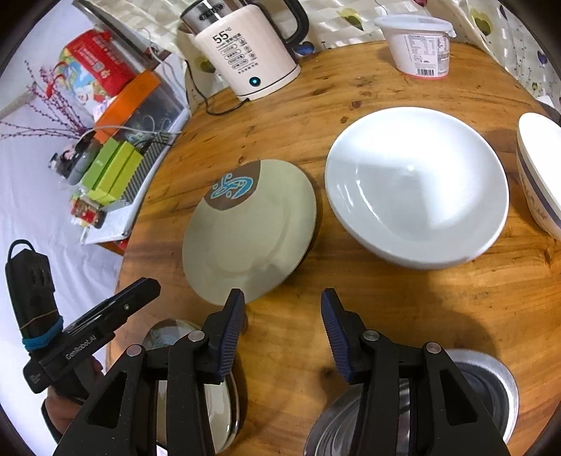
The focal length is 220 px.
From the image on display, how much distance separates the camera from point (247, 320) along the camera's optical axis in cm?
17.3

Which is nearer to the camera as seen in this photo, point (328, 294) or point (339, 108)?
point (328, 294)

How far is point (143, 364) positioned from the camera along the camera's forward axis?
0.187 feet

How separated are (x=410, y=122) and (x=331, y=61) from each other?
1.076 feet

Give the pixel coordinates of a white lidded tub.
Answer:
(420, 46)

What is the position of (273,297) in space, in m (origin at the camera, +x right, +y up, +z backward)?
(-0.005, -0.048, -0.171)

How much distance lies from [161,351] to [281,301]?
109 millimetres

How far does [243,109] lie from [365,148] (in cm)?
31.7

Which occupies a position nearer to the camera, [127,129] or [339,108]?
[339,108]

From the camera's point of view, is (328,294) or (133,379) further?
(328,294)

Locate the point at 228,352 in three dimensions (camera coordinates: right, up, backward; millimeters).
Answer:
(-21, -46, -76)

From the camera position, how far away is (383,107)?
19.8cm

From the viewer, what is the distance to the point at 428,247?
80 millimetres

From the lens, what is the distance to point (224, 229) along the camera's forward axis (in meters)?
0.216

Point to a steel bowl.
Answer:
(480, 388)

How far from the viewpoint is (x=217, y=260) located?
20.3 centimetres

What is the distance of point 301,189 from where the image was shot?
0.585ft

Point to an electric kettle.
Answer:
[242, 46]

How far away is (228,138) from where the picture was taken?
31.5 centimetres

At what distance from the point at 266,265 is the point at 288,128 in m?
0.185

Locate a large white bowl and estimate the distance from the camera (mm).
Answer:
(417, 185), 121 mm
